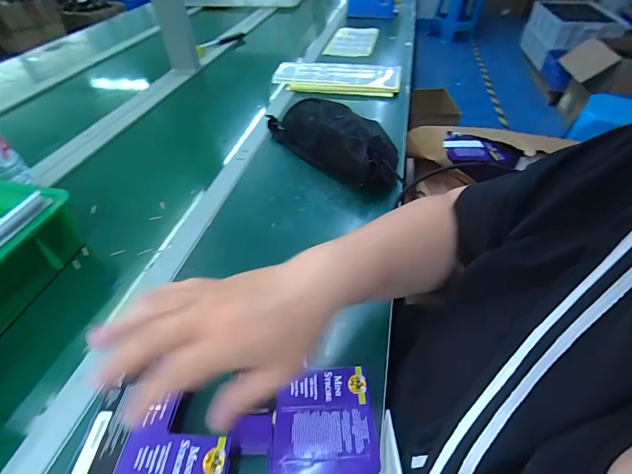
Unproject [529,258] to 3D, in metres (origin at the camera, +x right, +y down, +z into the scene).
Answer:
(0.148, 0.015, 0.229)

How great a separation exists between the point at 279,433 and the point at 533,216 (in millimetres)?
287

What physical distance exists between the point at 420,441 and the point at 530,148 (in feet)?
3.007

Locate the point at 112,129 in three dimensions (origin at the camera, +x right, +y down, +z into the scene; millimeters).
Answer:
(-621, -330, 1009)

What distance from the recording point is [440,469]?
0.666ft

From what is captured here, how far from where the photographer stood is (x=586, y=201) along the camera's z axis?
218mm

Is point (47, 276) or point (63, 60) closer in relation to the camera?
point (47, 276)

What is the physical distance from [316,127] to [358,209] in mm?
188

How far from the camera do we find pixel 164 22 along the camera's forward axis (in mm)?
970

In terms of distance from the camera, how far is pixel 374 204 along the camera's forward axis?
559 mm

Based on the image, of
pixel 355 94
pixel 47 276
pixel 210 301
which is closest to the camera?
pixel 210 301

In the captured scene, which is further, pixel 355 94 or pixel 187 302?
pixel 355 94

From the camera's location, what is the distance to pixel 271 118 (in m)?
0.716

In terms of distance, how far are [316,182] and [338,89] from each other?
1.258 ft

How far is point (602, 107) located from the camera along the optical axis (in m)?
1.325

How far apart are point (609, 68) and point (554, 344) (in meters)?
2.341

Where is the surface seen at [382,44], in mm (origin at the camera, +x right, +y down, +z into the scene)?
(245, -714, 1220)

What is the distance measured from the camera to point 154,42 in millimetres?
1037

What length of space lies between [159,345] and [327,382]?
19.4 cm

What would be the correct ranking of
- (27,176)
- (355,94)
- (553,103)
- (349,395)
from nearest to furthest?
(349,395) < (27,176) < (355,94) < (553,103)

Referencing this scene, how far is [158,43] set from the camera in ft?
3.384

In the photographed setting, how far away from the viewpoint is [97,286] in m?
0.516

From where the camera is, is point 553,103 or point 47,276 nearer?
point 47,276
